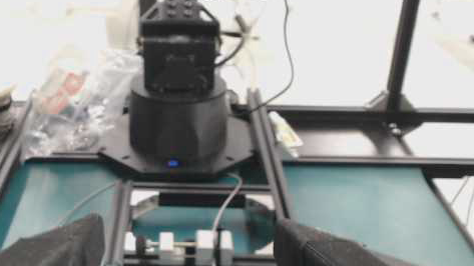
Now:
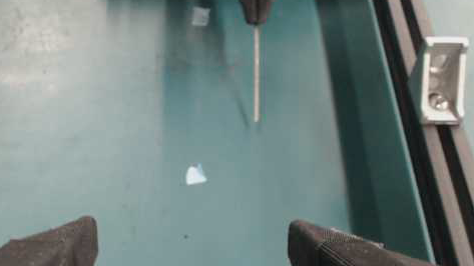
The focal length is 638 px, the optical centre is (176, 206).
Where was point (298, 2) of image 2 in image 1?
out of view
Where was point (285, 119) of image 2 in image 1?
out of view
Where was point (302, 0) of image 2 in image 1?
out of view
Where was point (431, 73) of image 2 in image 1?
out of view
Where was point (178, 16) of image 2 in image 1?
out of view
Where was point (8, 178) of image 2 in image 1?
out of view
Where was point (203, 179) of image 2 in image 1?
out of view
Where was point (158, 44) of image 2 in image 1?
out of view
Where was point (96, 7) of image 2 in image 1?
out of view
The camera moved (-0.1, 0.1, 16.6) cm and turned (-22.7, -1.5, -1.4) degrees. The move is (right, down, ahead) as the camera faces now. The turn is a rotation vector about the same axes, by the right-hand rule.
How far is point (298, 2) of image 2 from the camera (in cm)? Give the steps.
Same point in image 1: out of view, so can't triangulate
Estimated depth ~ 39.5 cm
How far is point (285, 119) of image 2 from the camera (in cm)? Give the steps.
Same point in image 1: out of view, so can't triangulate
Estimated depth ~ 33.7 cm
